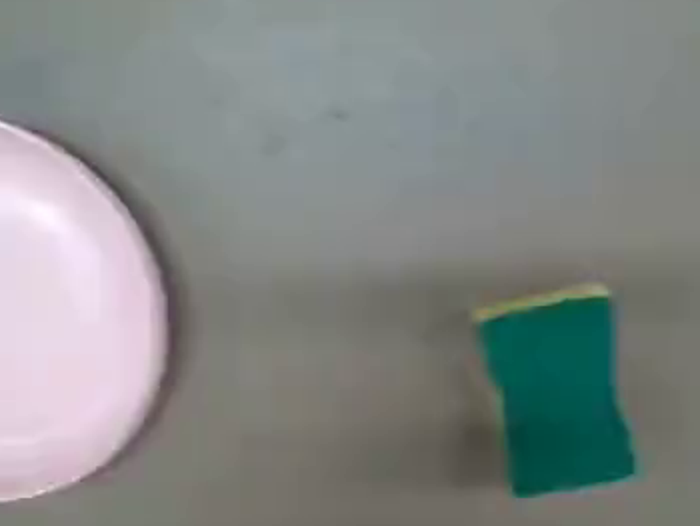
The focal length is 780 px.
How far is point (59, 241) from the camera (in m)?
0.397
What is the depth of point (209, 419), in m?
0.422
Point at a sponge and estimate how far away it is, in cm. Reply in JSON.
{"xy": [545, 343], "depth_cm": 39.4}
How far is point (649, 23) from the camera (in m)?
0.379
